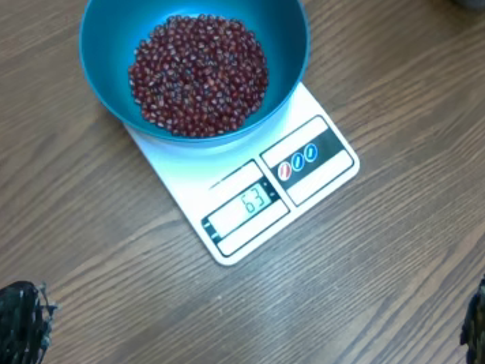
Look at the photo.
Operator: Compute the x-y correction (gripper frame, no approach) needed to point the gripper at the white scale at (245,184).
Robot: 0.5in to the left; 4.6in down
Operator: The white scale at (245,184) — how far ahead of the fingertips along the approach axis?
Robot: approximately 10.0in
